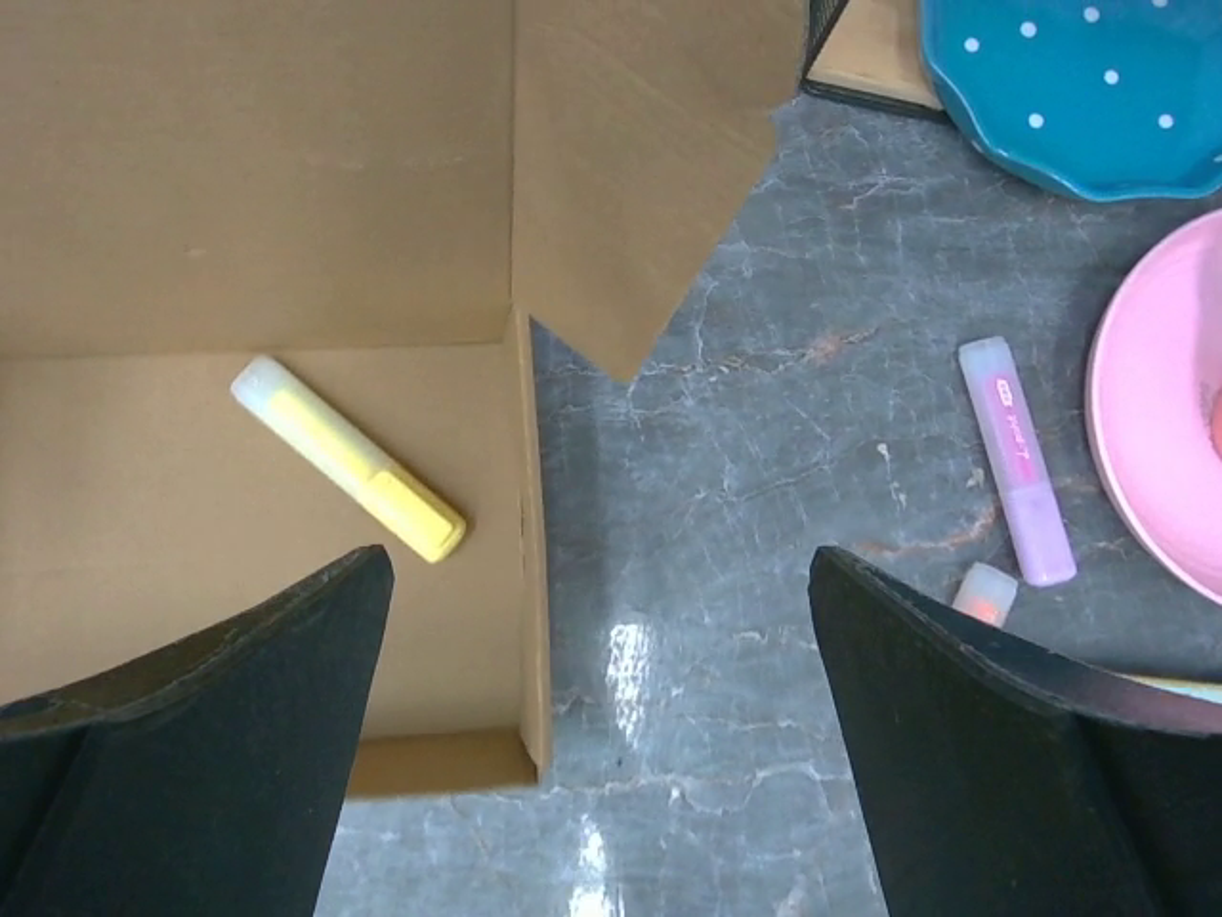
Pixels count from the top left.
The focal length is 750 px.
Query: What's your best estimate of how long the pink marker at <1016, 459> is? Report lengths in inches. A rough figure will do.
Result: Maybe 5 inches.
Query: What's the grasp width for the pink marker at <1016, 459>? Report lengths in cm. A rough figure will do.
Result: I'd estimate 2 centimeters.
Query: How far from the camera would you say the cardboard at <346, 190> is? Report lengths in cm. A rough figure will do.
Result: Approximately 21 centimeters.
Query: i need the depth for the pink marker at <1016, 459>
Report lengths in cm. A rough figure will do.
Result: About 34 centimeters.
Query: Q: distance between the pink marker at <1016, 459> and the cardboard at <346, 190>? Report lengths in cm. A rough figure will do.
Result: Close to 30 centimeters.
